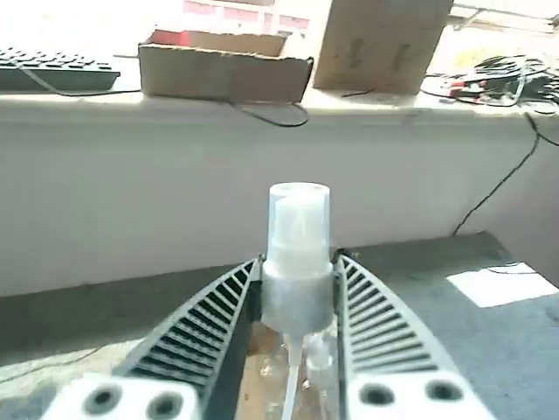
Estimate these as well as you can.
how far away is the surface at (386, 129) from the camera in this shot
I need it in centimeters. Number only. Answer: 59.8
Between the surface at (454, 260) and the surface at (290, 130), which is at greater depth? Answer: surface at (454, 260)
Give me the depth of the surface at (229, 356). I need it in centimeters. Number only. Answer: 9.7
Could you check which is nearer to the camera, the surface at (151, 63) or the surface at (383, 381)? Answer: surface at (383, 381)
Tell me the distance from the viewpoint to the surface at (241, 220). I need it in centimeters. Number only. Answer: 58.8
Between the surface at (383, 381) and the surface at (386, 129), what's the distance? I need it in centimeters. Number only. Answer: 56.2
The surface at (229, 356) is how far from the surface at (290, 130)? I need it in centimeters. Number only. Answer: 46.5
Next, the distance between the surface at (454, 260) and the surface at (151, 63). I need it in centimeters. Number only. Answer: 56.5
